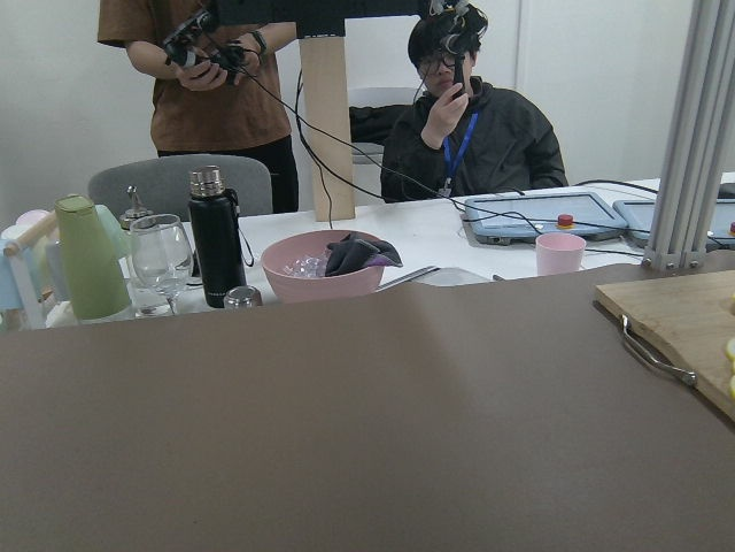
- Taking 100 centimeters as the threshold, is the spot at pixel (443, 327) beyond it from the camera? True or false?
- False
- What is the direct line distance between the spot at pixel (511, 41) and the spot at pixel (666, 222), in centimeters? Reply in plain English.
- The spot at pixel (666, 222) lies at a distance from the spot at pixel (511, 41) of about 208.3 centimeters.
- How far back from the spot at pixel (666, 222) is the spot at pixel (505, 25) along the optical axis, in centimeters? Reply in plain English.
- Along the optical axis, the spot at pixel (505, 25) is offset behind the spot at pixel (666, 222) by 176.2 centimeters.
